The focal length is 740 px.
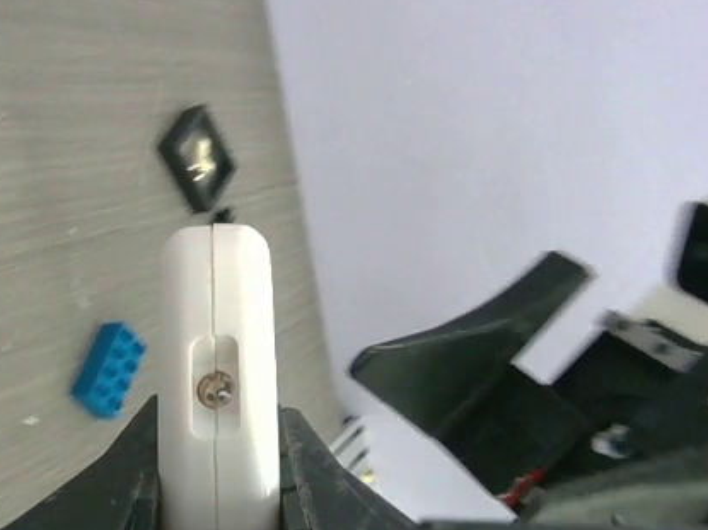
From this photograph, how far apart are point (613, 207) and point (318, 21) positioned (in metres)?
0.36

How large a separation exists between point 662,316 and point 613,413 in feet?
0.16

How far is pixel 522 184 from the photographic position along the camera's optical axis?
2.596ft

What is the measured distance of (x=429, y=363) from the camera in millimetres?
304

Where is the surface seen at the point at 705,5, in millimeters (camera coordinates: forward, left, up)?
(718, -302, 225)

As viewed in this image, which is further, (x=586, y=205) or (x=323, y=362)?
(x=323, y=362)

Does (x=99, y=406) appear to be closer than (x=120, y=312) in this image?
Yes

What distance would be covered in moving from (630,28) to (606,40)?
21mm

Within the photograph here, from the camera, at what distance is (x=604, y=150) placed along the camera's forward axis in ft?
2.50

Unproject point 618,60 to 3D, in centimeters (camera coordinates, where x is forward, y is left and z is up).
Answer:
(74.8, -24.0, 18.9)

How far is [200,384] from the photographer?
101mm

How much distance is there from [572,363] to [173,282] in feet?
0.87

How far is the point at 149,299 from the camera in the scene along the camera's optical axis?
57.1 centimetres

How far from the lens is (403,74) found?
2.663ft

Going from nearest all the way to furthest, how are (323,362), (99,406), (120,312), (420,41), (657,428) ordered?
(657,428) → (99,406) → (120,312) → (420,41) → (323,362)

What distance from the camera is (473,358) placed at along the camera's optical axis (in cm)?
31.9

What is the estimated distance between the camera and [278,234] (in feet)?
2.59

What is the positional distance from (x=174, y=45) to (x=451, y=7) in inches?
11.59

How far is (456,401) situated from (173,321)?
0.24m

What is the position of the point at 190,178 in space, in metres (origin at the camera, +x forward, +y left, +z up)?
(0.623, 0.141, 0.074)

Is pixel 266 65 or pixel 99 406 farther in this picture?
pixel 266 65

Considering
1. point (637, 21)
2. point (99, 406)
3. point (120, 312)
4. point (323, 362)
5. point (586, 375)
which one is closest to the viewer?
point (586, 375)

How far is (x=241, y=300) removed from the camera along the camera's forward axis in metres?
0.11
